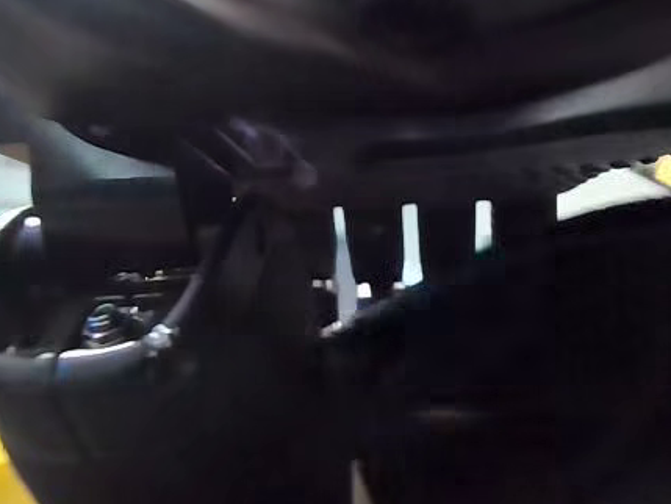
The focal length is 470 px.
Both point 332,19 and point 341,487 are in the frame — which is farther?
point 341,487

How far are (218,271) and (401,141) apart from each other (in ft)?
0.103

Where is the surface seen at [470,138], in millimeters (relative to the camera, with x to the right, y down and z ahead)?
(19, -16, 66)

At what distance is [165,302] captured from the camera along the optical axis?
0.210 ft

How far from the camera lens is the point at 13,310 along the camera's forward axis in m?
0.069

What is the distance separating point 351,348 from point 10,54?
2.60 inches

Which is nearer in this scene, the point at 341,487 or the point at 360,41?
the point at 360,41

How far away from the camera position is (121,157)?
71 millimetres

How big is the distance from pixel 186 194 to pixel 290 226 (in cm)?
1.7

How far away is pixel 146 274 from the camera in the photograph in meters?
0.069

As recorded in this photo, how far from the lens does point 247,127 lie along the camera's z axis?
6.5 centimetres

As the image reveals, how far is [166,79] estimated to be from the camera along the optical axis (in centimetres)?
6.1

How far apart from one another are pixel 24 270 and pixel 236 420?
3.9 cm

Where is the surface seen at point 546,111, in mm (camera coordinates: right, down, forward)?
(29, -19, 64)

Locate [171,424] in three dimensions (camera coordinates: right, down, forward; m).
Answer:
(-0.020, 0.022, 0.059)

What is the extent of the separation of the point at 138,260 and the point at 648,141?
0.077m

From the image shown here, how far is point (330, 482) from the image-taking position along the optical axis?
0.079 meters

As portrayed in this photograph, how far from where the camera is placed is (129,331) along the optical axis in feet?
0.198

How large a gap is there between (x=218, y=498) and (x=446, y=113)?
0.063 metres

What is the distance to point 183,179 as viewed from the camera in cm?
7.1
